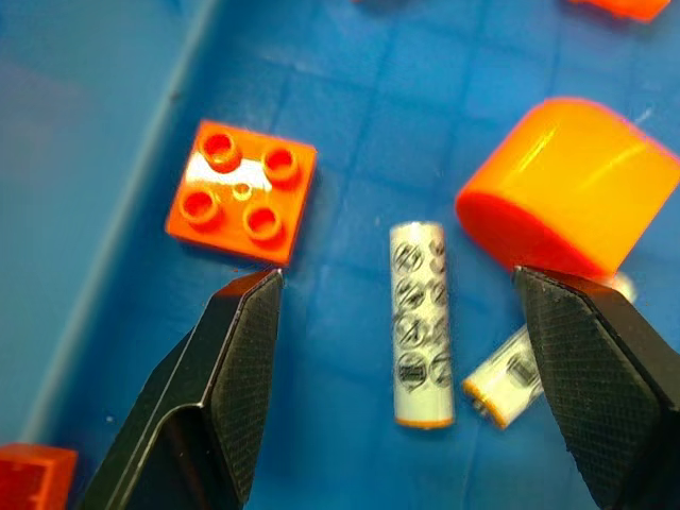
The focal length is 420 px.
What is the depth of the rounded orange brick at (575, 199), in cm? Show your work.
Actual size ≈ 3.5 cm
Opposite edges: (500, 146), (634, 242)
Apparent size = sqrt((634 - 500)^2 + (242 - 146)^2) = 165 px
Distance from the camera = focal length * actual size / apparent size = 420 * 3.5 / 165 = 8.9 cm
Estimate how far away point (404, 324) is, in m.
0.10
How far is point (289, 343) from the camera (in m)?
0.11
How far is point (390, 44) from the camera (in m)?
0.13
